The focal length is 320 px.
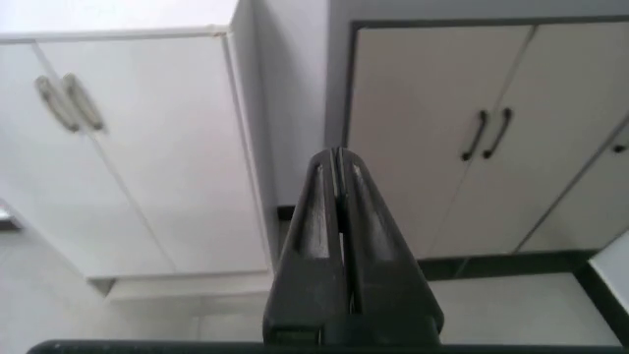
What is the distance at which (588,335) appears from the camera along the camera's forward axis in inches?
40.23

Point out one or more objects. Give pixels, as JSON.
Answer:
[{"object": "white cabinet", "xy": [146, 147]}]
